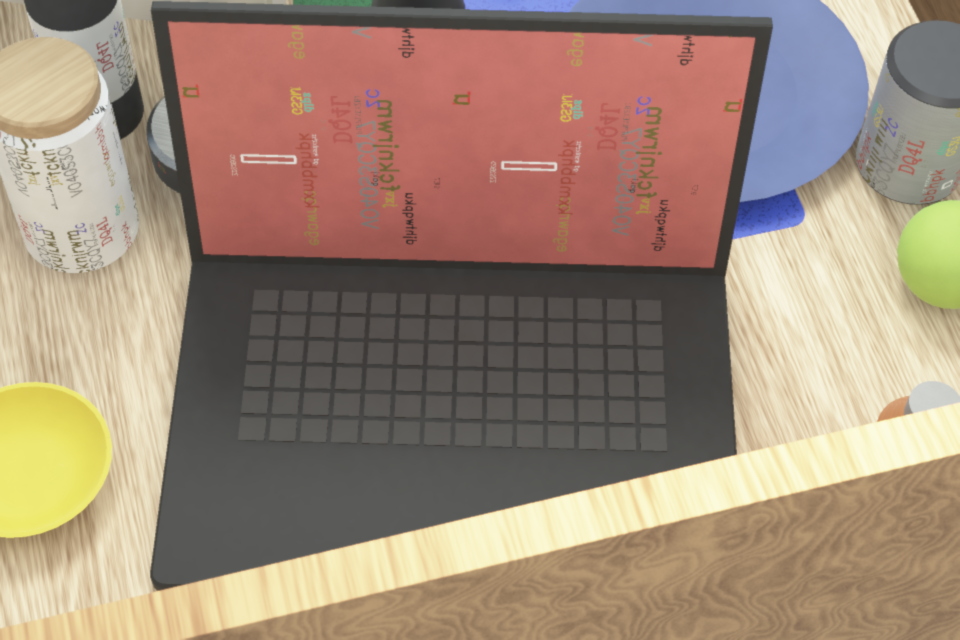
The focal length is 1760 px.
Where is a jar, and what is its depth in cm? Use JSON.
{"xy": [63, 157], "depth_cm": 105.6}
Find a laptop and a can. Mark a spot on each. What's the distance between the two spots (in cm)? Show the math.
Laptop: at (442, 264), depth ≈ 114.9 cm
Can: at (915, 117), depth ≈ 112.8 cm
Difference across the image ≈ 31.7 cm
Depth difference = 114.9 - 112.8 = 2.1 cm
Straight-line distance = √(difference across the image² + depth difference²) = √(31.7² + 2.1²) = 31.8 cm
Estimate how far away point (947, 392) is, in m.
0.987
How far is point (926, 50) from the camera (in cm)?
113.2
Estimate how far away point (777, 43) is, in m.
1.272
